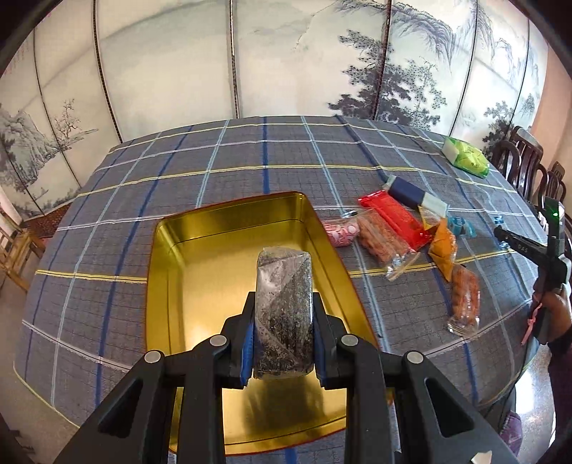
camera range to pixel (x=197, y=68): 0.50 m.
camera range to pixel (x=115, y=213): 0.30 m.
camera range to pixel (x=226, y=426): 0.14 m.
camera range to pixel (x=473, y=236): 0.28 m.
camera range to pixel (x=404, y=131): 0.53 m.
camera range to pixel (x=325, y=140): 0.44 m.
